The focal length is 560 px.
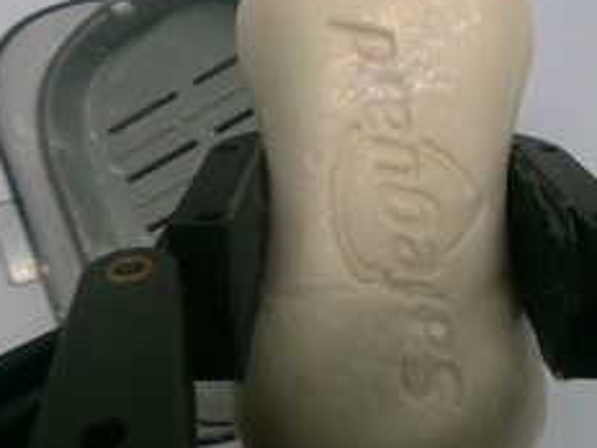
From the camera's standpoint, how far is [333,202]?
0.079 metres

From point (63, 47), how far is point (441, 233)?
0.125 meters

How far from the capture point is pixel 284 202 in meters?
0.085

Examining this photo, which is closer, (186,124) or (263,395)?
(263,395)

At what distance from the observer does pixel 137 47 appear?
0.166 metres

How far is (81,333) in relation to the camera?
0.064m

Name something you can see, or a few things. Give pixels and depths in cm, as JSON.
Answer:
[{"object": "open grey soap dish", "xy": [104, 124], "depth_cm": 16.9}, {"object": "cream soap bar", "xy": [387, 202], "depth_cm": 7.7}]

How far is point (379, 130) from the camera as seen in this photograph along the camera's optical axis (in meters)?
0.077

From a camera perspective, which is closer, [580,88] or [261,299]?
[261,299]

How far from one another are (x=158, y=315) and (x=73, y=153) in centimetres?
11.4

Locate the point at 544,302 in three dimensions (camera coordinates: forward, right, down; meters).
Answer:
(0.078, 0.035, 0.011)

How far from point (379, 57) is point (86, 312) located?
0.161ft

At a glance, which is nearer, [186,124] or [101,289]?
[101,289]

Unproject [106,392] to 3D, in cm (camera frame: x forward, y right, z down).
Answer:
(5.6, -1.8, 1.6)

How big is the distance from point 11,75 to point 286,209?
0.327ft

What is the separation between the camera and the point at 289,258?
0.083 m

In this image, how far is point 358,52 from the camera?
0.075 m

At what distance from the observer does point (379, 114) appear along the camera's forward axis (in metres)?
0.076
